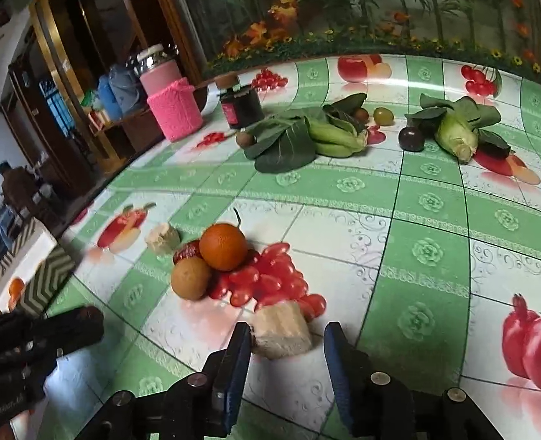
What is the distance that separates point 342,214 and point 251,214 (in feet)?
0.236

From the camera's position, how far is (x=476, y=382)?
7.5 centimetres

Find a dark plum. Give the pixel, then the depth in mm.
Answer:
(412, 139), 220 mm

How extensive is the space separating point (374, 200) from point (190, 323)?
156 millimetres

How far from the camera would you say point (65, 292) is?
215 mm

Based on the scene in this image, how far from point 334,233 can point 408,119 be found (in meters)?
0.174

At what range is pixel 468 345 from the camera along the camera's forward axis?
3.55 inches

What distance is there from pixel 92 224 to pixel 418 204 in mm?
389

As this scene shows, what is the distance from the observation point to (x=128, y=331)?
6.07 inches

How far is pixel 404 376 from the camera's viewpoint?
92mm

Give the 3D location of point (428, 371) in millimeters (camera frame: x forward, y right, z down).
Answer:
(89, 75, 68)

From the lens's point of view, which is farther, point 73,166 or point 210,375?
point 73,166

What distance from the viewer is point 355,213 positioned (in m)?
0.179

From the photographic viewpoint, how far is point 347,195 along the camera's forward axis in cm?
19.6

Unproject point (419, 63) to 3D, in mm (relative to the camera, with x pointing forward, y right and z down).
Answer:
(301, 221, -259)

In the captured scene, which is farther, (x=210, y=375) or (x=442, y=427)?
(x=210, y=375)

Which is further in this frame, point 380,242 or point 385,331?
point 380,242

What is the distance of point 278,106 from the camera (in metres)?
0.421

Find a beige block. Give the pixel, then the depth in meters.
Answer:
[281,332], 0.102 meters
